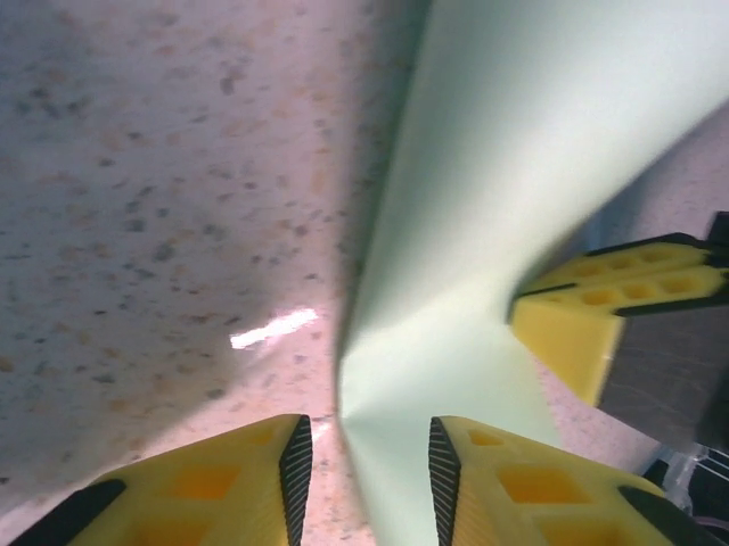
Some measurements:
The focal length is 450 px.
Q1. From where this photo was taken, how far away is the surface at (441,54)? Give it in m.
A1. 0.107

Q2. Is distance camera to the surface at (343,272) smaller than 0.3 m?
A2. Yes.

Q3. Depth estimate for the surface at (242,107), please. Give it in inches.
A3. 3.2

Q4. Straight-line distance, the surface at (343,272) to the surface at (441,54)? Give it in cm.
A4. 5.8

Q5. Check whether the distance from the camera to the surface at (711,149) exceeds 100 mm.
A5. Yes.

